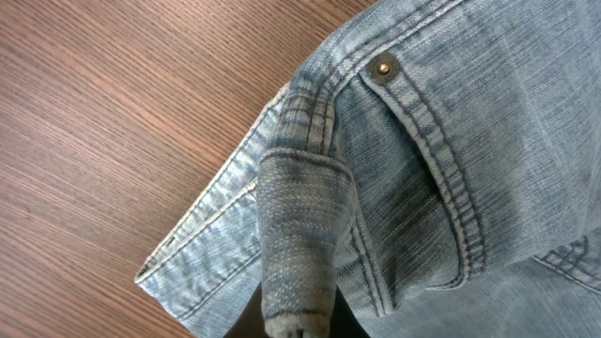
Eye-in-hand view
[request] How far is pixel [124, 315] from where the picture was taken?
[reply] 9.3 in from the camera.
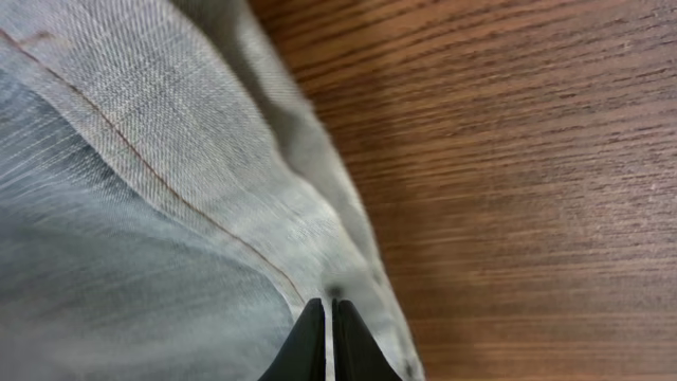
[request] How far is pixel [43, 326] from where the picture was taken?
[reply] 5.7 in from the camera.
